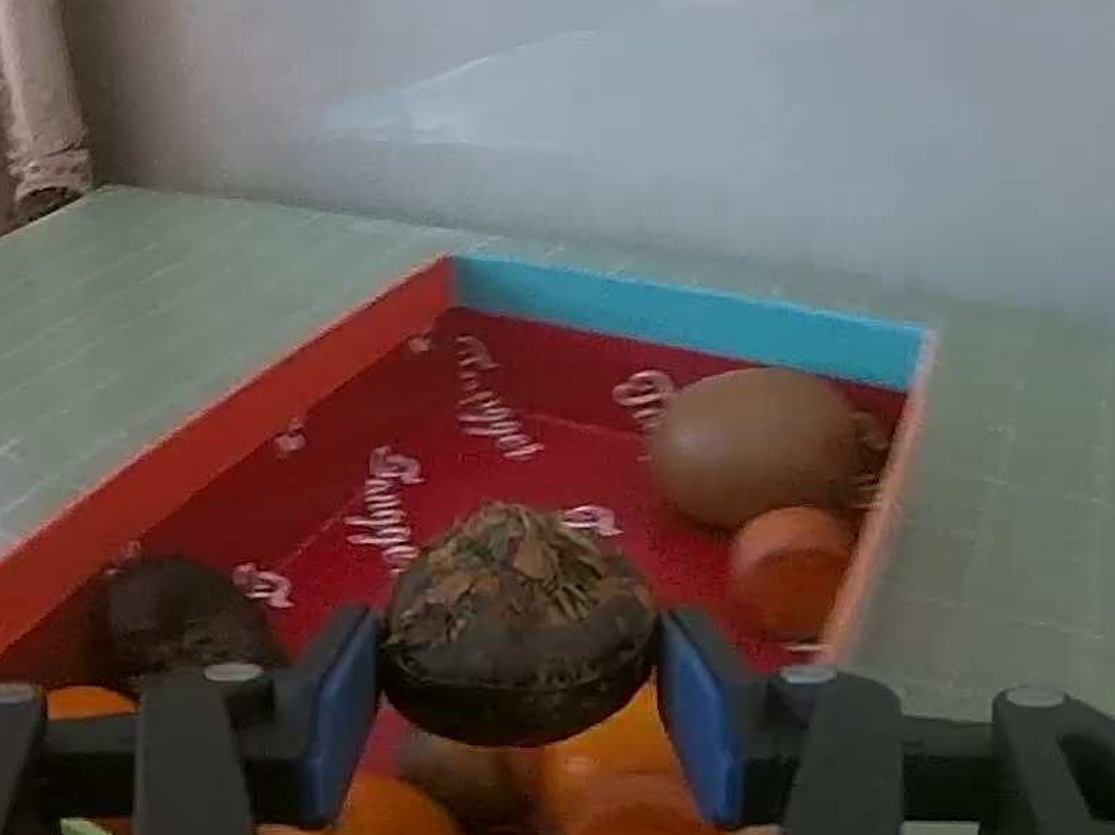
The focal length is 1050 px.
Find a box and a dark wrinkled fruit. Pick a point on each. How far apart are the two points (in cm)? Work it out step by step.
Box: pixel (478, 383), depth ≈ 37.9 cm
Dark wrinkled fruit: pixel (517, 636), depth ≈ 11.5 cm
Gap across the image ≈ 3.3 cm
Depth gap = 37.9 - 11.5 = 26.4 cm
Straight-line distance = √(gap across the image² + depth gap²) = √(3.3² + 26.4²) = 26.6 cm
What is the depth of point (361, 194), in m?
0.628
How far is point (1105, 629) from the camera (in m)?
0.254
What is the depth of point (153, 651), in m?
0.228
